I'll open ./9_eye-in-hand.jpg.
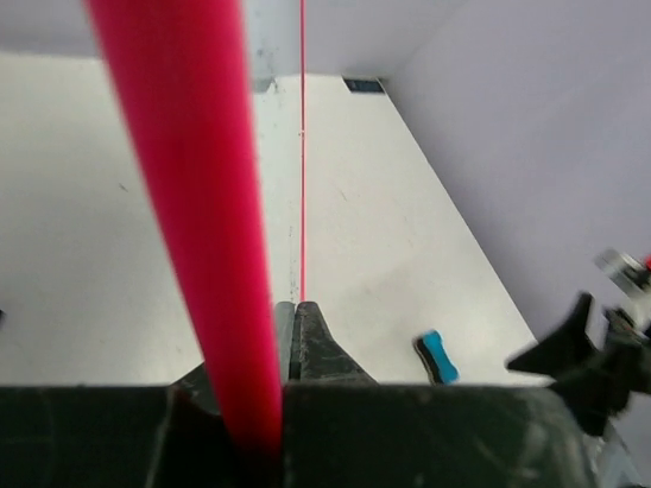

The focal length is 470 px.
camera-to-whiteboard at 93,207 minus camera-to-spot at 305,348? Around 345 mm, I think.
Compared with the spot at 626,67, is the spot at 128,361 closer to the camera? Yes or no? Yes
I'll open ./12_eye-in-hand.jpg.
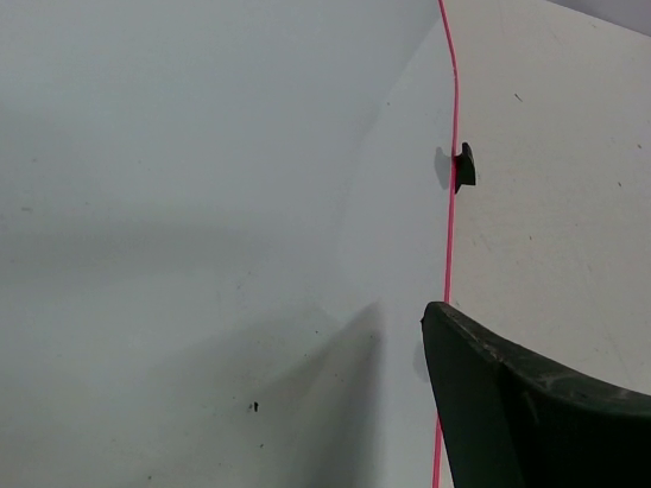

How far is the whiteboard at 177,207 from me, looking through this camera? 236 mm, roughly.
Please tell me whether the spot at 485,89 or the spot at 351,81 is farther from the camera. the spot at 485,89
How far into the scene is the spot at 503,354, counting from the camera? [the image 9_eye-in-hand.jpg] Close to 748 mm.
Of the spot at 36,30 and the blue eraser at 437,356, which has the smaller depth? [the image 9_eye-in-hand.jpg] Looks like the spot at 36,30.
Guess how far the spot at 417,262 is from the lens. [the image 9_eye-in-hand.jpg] I'd say 722 mm.
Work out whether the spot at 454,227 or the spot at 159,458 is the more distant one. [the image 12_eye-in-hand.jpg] Farther: the spot at 454,227
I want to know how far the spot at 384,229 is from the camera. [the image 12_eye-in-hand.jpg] Looks like 299 mm.
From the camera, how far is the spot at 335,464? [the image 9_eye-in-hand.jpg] The spot at 335,464 sits about 31 mm away.
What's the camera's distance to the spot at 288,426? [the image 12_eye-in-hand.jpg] Estimated at 215 mm.
